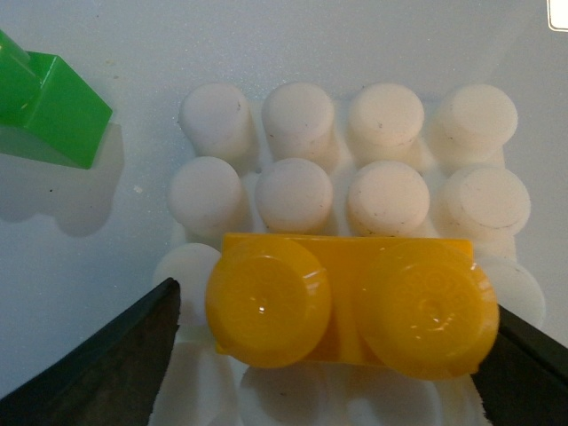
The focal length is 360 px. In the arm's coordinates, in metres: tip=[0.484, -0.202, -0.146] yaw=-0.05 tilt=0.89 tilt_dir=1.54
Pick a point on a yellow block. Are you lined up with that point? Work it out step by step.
Yellow block: pixel (406, 305)
Where the gripper would land if it went straight down: (314, 291)
Gap right in the picture ~ 0.015 m
Gap up in the picture ~ -0.008 m
Picture right, in the arm's axes = (cos(yaw), sin(yaw)) = (cos(-0.05), sin(-0.05)) = (0.999, -0.050)
Picture up, in the arm's axes = (-sin(yaw), cos(yaw)) = (0.050, 0.999)
Move = gap right * picture right + gap up * picture up = 0.015 * (0.999, -0.050) + (-0.008) * (0.050, 0.999) = (0.015, -0.009) m
New position = tip + move = (0.484, -0.202) + (0.015, -0.009) = (0.499, -0.211) m
Distance to move = sqrt(0.015**2 + (-0.009)**2) = 0.017 m
Lined up (within 0.02 m)? 0.017 < 0.02, so yes
